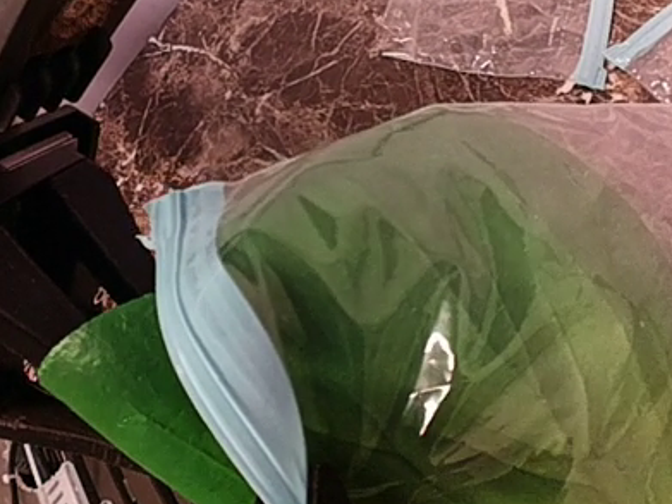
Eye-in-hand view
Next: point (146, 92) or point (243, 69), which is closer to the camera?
Point (243, 69).
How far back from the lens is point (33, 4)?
~8.3 cm.
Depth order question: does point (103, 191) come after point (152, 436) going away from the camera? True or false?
True.
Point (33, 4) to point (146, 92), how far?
~45.8 cm.
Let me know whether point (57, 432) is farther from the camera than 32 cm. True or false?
False.
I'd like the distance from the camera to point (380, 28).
~36.9 cm.
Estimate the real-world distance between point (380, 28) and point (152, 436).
~33.0 cm.
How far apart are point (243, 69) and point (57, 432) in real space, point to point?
~35.6 cm.
